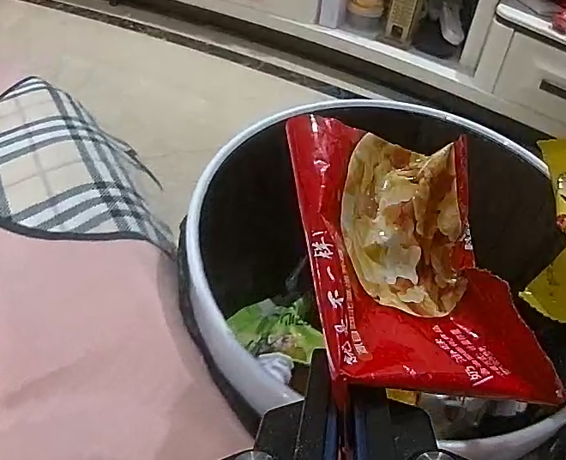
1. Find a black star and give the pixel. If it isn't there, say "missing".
missing
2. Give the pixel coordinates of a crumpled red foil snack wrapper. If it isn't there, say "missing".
407,265
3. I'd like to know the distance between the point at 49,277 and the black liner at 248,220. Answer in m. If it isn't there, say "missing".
It comes to 0.101 m.
